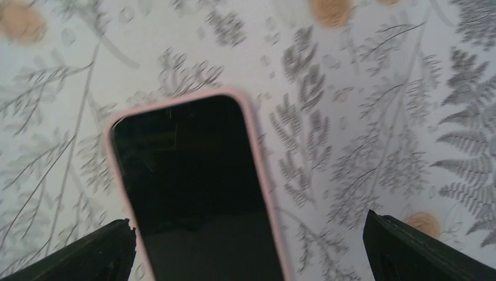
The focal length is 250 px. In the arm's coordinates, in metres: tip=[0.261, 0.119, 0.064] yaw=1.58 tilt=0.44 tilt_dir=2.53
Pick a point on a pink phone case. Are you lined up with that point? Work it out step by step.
Pink phone case: at (231, 93)
Where the gripper would land: (231, 193)
Error right in the image ≈ 0.002 m
Error up in the image ≈ 0.057 m
Image right, in the arm's axes = (cos(yaw), sin(yaw)) = (cos(1.58), sin(1.58)) = (-0.009, 1.000)
Image up, in the arm's axes = (-sin(yaw), cos(yaw)) = (-1.000, -0.009)
Move = error right · image right + error up · image up = 0.002 · (-0.009, 1.000) + 0.057 · (-1.000, -0.009) = (-0.057, 0.001) m
New position = tip + move = (0.261, 0.119) + (-0.057, 0.001) = (0.204, 0.120) m
Length of the move = √((-0.057)² + 0.001²) = 0.057 m
Lined up (within 0.02 m)? 0.057 ≥ 0.02, so no
